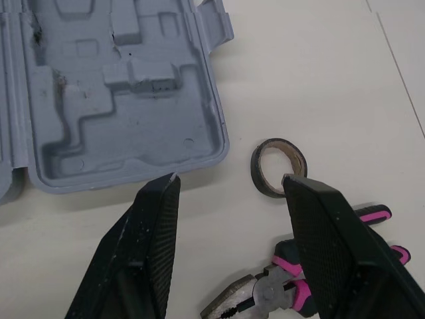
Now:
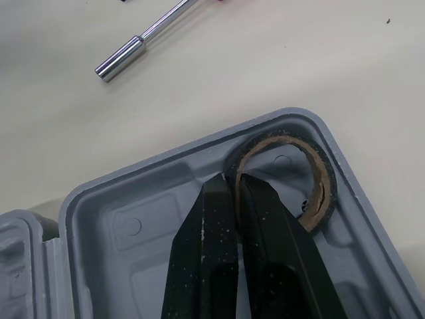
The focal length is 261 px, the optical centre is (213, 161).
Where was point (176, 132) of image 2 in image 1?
out of view
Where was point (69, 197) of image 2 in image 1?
out of view
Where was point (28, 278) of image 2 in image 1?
out of view
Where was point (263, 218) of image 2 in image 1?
on the gripper
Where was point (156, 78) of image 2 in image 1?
out of view
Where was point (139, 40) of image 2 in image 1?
out of view
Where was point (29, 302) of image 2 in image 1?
out of view
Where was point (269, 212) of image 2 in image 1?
on the gripper
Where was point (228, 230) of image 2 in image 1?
on the gripper
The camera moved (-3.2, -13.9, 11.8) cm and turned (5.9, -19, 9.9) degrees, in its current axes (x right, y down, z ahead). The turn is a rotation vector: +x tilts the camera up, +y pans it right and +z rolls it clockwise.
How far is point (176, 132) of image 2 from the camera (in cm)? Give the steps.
Same point in image 1: out of view, so can't triangulate
Depth by eye ~ 13.6 cm
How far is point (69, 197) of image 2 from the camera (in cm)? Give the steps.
Same point in image 1: out of view, so can't triangulate
Depth by eye ~ 11.2 cm
